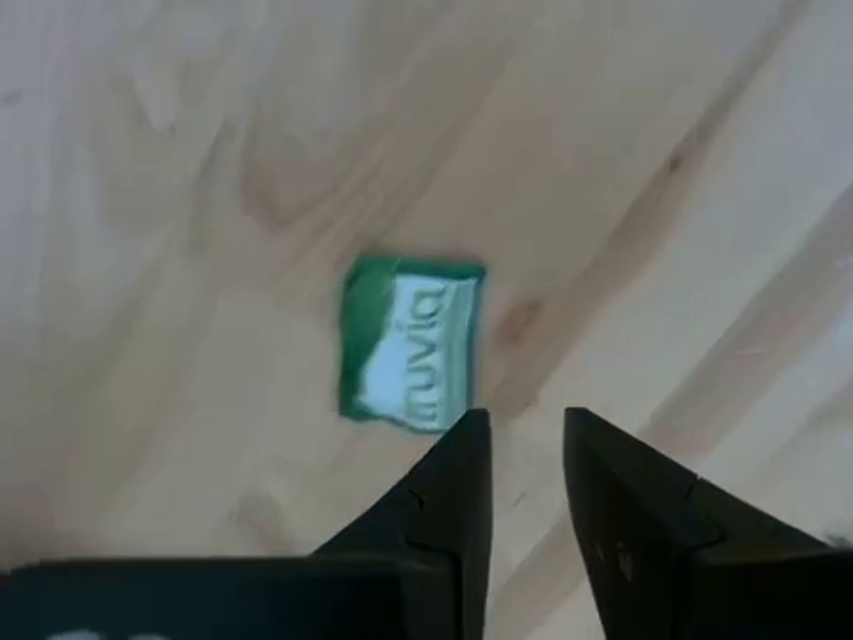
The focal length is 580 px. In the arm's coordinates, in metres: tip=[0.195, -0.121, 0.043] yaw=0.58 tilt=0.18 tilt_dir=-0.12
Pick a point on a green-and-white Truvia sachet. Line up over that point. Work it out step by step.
Green-and-white Truvia sachet: pixel (411, 344)
Spot straight below the gripper: (481, 309)
Gap right in the picture ~ -0.019 m
Gap up in the picture ~ -0.008 m
Picture right, in the arm's axes = (cos(yaw), sin(yaw)) = (cos(0.58), sin(0.58)) = (0.836, 0.548)
Picture up, in the arm's axes = (-sin(yaw), cos(yaw)) = (-0.548, 0.836)
Move = gap right * picture right + gap up * picture up = -0.019 * (0.836, 0.548) + (-0.008) * (-0.548, 0.836) = (-0.011, -0.017) m
New position = tip + move = (0.195, -0.121) + (-0.011, -0.017) = (0.184, -0.138) m
Distance to move = sqrt((-0.011)**2 + (-0.017)**2) = 0.02025 m
Lined up before the move (within 0.02 m)? 0.02025 >= 0.02, so no
